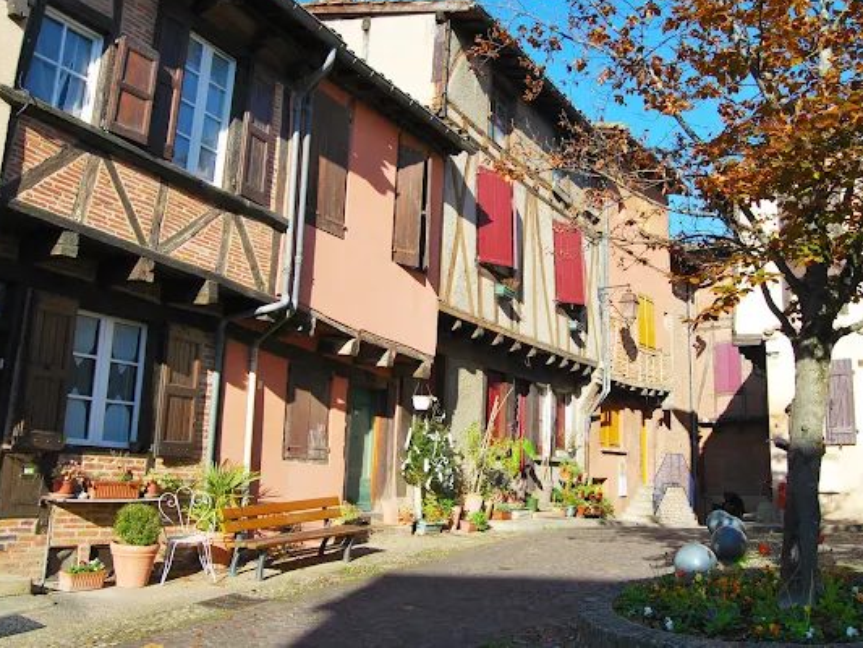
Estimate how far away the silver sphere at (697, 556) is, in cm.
697.7
